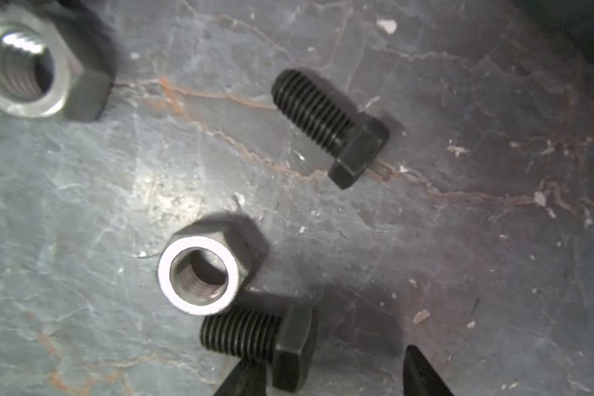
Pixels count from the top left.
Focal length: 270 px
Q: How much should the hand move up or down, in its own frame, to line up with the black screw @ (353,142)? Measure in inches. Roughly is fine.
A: up 3 in
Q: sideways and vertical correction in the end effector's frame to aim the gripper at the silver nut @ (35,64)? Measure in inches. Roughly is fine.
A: left 3 in; up 3 in
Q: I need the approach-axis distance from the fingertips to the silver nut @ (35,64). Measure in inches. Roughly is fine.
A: 1 in
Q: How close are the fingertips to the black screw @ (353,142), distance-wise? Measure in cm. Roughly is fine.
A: 7 cm
